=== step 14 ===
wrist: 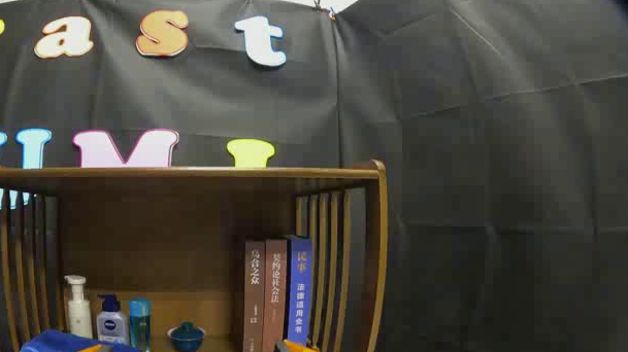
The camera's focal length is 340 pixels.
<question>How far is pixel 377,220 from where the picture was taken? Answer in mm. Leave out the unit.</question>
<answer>448</answer>
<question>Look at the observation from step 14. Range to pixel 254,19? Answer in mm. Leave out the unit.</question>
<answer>1312</answer>
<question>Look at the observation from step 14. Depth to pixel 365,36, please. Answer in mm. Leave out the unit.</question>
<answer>1340</answer>
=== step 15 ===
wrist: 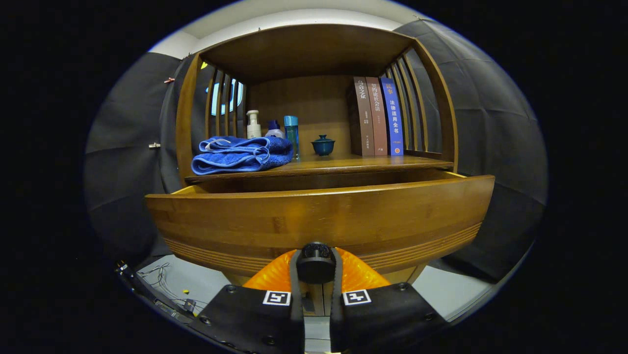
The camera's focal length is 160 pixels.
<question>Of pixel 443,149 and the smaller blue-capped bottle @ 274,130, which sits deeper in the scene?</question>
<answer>smaller blue-capped bottle @ 274,130</answer>
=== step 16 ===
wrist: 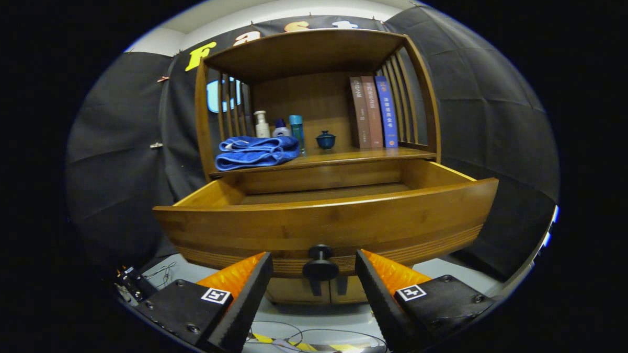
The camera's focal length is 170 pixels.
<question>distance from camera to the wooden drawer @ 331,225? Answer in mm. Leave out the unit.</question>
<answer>160</answer>
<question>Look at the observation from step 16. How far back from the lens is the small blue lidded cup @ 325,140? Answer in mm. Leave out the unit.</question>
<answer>542</answer>
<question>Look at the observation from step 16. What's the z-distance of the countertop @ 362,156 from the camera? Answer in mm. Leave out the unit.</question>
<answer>351</answer>
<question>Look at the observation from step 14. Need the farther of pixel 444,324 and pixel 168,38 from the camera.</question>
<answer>pixel 168,38</answer>
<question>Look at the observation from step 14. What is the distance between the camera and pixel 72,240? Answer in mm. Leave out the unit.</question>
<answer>560</answer>
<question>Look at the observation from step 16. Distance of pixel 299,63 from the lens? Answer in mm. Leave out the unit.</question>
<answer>470</answer>
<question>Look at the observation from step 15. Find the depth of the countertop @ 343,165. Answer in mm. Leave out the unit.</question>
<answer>256</answer>
